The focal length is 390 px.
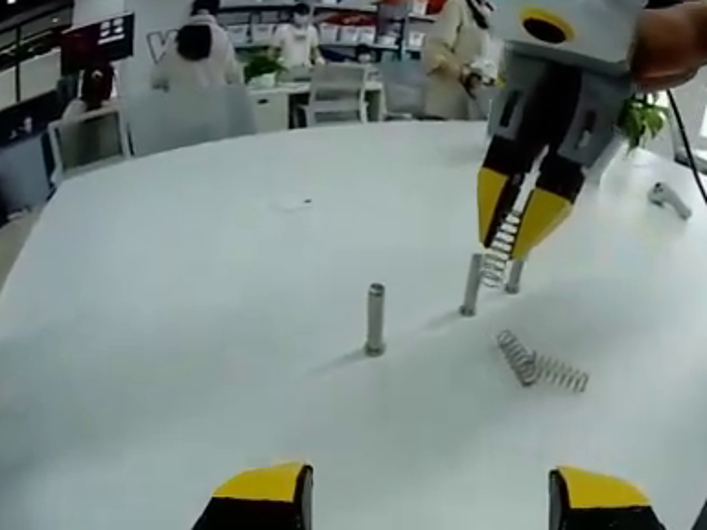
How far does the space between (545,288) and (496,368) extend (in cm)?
15.1

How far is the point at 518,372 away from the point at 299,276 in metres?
0.23

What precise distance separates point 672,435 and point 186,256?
52.3cm

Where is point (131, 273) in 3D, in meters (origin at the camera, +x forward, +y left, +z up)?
(0.413, 0.269, -0.005)

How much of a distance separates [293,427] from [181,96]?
117.3 cm

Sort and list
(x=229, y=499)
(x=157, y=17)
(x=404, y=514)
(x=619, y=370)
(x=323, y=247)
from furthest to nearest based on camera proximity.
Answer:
(x=157, y=17), (x=323, y=247), (x=619, y=370), (x=404, y=514), (x=229, y=499)

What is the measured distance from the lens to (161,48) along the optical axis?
4381mm

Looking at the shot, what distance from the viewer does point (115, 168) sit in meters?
0.87

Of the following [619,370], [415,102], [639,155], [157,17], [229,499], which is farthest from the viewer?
[157,17]

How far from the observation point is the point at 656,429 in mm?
207

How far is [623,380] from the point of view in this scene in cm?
25.7

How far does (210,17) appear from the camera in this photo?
6.715ft

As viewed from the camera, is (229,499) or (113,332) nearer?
(229,499)

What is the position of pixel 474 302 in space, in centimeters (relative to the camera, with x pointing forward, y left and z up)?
(33.7, -10.8, -3.4)

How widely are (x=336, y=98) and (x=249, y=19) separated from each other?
2989 mm

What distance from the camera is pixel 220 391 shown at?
0.876 ft

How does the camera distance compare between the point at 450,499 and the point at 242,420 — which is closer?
the point at 450,499

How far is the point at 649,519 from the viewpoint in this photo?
0.179 ft

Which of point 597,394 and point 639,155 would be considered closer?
point 597,394

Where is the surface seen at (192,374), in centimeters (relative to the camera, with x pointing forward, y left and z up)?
(28.1, 13.0, -8.2)

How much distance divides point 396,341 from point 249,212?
0.34 meters

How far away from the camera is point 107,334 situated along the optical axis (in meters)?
0.32

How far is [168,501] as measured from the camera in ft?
0.61
